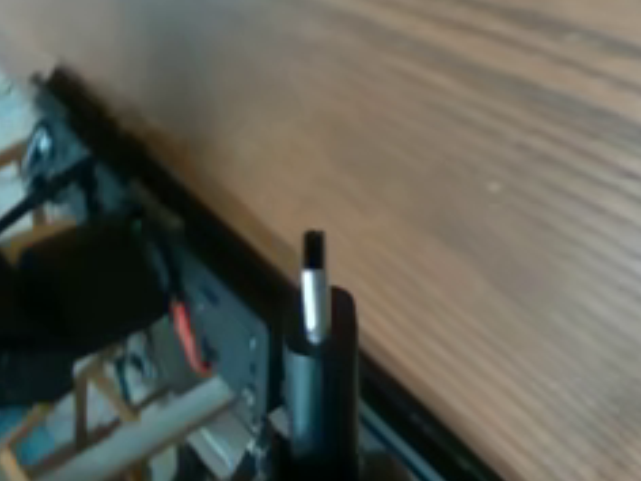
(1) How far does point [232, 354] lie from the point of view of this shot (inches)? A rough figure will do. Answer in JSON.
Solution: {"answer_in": 17}
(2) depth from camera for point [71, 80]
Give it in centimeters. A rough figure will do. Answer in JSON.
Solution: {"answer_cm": 54}
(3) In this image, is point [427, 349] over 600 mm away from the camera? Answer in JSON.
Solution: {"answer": false}
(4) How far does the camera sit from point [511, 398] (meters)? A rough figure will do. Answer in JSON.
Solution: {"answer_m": 0.32}
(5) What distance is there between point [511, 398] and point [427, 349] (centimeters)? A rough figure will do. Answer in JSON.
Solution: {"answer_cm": 4}
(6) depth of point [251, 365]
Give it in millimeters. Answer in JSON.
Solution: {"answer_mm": 422}
